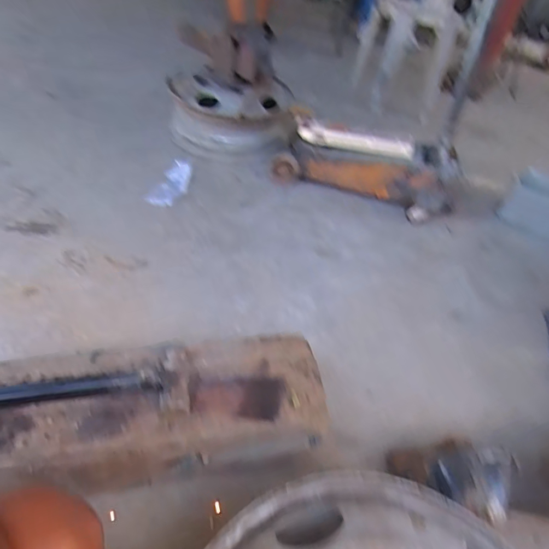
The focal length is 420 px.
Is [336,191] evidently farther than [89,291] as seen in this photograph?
Yes

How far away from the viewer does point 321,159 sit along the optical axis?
127.5 cm

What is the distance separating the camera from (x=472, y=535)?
472 mm

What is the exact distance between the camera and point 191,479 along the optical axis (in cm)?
64.0

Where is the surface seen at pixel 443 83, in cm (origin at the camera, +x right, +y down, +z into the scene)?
(74.7, -84.4, 184.6)

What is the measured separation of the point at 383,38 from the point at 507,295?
1418 mm

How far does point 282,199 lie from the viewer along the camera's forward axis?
1.233m

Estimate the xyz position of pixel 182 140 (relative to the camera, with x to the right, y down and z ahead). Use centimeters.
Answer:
(-28.8, -42.3, 131.2)

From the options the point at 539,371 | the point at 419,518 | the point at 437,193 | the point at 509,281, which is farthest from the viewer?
the point at 437,193

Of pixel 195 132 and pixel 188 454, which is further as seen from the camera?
pixel 195 132

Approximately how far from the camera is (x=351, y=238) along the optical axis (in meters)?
1.172

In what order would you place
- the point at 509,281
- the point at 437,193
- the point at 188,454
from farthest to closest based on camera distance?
the point at 437,193
the point at 509,281
the point at 188,454

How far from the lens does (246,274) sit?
976 mm

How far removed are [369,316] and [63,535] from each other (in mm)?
763

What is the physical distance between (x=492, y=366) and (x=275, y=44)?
220.2 centimetres

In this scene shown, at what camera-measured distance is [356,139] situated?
1.252 meters

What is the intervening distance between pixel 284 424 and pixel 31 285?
622mm

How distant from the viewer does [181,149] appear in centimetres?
132.8

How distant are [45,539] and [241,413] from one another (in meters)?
0.299

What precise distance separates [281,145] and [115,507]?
1.157 m

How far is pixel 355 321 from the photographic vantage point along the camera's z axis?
95.0 centimetres

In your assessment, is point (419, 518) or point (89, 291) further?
point (89, 291)

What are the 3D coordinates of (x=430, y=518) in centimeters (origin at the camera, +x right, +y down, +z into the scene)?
(17.7, 27.7, 47.3)
